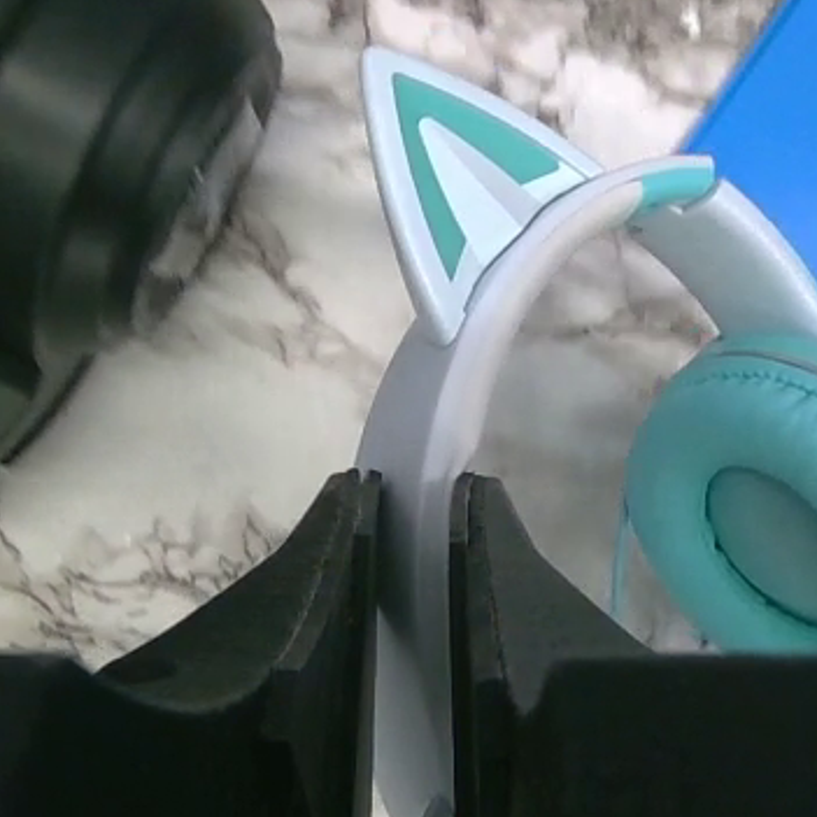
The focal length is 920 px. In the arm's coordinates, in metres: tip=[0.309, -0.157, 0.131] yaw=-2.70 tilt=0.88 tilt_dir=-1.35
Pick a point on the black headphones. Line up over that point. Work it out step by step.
Black headphones: pixel (61, 80)
Going straight down, the gripper lands at: (422, 496)
Offset right in the picture ~ -0.057 m
Offset up in the picture ~ 0.068 m
Picture right, in the arm's axes = (cos(yaw), sin(yaw)) = (cos(-2.70), sin(-2.70)) = (-0.904, -0.427)
Picture up, in the arm's axes = (-sin(yaw), cos(yaw)) = (0.427, -0.904)
Move = offset right * picture right + offset up * picture up = -0.057 * (-0.904, -0.427) + 0.068 * (0.427, -0.904) = (0.081, -0.037) m
Target = tip + move = (0.309, -0.157) + (0.081, -0.037) = (0.390, -0.194) m
Distance to move = sqrt(0.081**2 + (-0.037)**2) = 0.089 m
Already lined up (within 0.02 m)? 0.089 >= 0.02, so no
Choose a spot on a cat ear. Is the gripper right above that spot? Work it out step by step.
Cat ear: pixel (469, 166)
Going straight down, the gripper lands at: (422, 496)
Offset right in the picture ~ 0.008 m
Offset up in the picture ~ 0.055 m
Picture right, in the arm's axes = (cos(yaw), sin(yaw)) = (cos(-2.70), sin(-2.70)) = (-0.904, -0.427)
Picture up, in the arm's axes = (-sin(yaw), cos(yaw)) = (0.427, -0.904)
Move = offset right * picture right + offset up * picture up = 0.008 * (-0.904, -0.427) + 0.055 * (0.427, -0.904) = (0.016, -0.053) m
Target = tip + move = (0.309, -0.157) + (0.016, -0.053) = (0.325, -0.210) m
Distance to move = sqrt(0.016**2 + (-0.053)**2) = 0.055 m
Lined up (within 0.02 m)? 0.055 >= 0.02, so no
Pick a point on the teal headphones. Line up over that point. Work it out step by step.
Teal headphones: pixel (811, 499)
Going straight down, the gripper lands at: (422, 496)
Offset right in the picture ~ 0.085 m
Offset up in the picture ~ -0.006 m
Picture right, in the arm's axes = (cos(yaw), sin(yaw)) = (cos(-2.70), sin(-2.70)) = (-0.904, -0.427)
Picture up, in the arm's axes = (-sin(yaw), cos(yaw)) = (0.427, -0.904)
Move = offset right * picture right + offset up * picture up = 0.085 * (-0.904, -0.427) + (-0.006) * (0.427, -0.904) = (-0.079, -0.031) m
Target = tip + move = (0.309, -0.157) + (-0.079, -0.031) = (0.230, -0.188) m
Distance to move = sqrt((-0.079)**2 + (-0.031)**2) = 0.085 m
Already lined up (within 0.02 m)? 0.085 >= 0.02, so no
